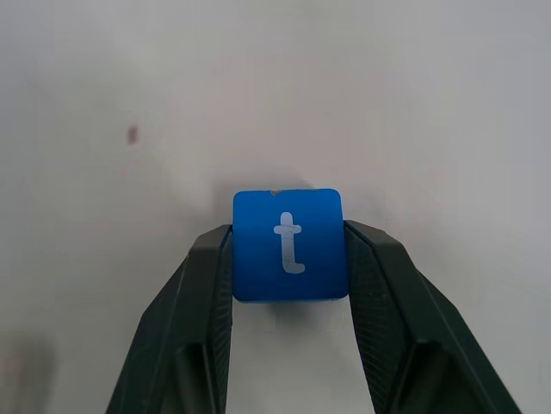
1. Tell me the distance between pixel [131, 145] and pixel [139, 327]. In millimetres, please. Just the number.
76
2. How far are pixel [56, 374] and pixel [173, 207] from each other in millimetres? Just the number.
56
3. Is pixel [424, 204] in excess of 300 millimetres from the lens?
Nope.
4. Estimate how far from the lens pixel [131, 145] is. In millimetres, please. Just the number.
120
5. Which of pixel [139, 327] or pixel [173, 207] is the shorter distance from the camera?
pixel [139, 327]
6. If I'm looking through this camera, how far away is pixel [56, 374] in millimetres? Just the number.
91
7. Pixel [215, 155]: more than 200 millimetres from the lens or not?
Nope.
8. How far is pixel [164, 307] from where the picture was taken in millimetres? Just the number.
66
